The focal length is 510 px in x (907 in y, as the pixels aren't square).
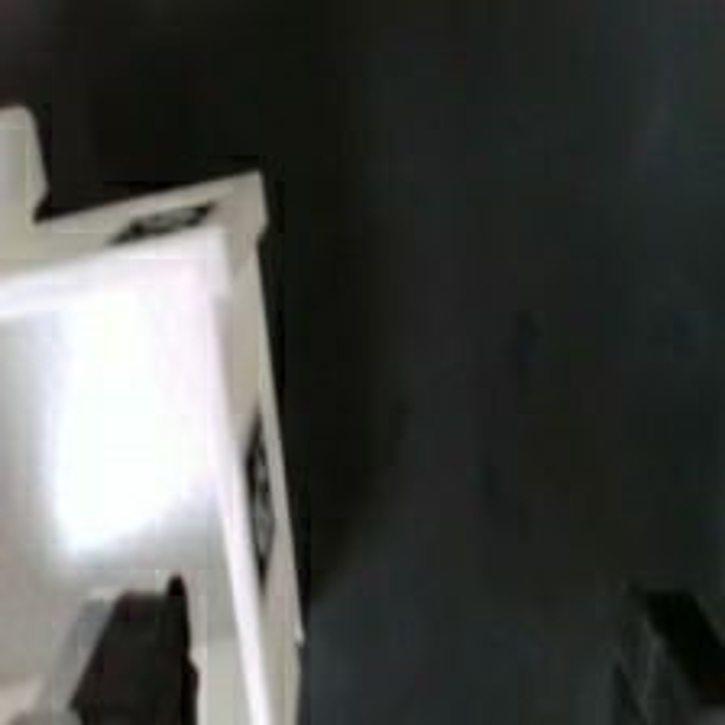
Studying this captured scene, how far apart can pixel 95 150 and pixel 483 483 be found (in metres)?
0.123

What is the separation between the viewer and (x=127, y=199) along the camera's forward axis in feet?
0.459

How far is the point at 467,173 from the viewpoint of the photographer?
14.1 centimetres

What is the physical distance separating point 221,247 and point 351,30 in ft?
0.181

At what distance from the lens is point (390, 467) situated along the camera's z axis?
0.512ft

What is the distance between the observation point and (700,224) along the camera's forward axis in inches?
5.71

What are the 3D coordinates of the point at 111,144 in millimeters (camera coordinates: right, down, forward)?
(-68, -32, 137)

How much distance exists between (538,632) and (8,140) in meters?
0.165

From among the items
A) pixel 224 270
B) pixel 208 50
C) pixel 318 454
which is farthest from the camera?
pixel 318 454

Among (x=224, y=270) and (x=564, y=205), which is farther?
(x=564, y=205)

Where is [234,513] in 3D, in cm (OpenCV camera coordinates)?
(-2.9, 1.9, 11.0)

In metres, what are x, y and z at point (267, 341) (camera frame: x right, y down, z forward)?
(-0.029, -0.002, 0.147)

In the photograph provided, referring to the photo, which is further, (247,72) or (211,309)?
(247,72)

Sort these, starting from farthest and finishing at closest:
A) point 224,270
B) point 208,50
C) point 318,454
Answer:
1. point 318,454
2. point 208,50
3. point 224,270

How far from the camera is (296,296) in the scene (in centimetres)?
14.6

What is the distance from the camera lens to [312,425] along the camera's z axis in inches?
6.02

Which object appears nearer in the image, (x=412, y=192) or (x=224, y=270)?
(x=224, y=270)

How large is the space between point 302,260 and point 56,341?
7.1cm

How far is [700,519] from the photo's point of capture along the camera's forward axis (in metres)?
0.161

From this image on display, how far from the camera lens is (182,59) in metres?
0.134

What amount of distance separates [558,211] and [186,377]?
10.9 cm

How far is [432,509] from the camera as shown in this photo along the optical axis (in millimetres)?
159
